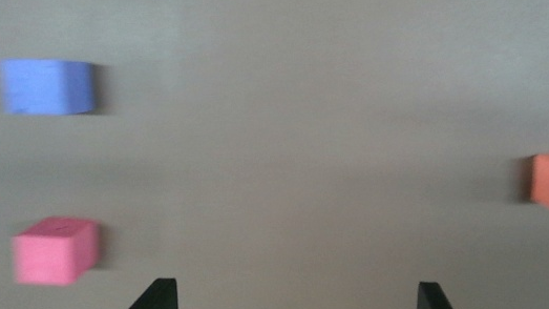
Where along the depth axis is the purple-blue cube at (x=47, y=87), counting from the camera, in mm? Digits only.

433

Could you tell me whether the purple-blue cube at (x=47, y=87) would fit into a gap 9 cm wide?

yes

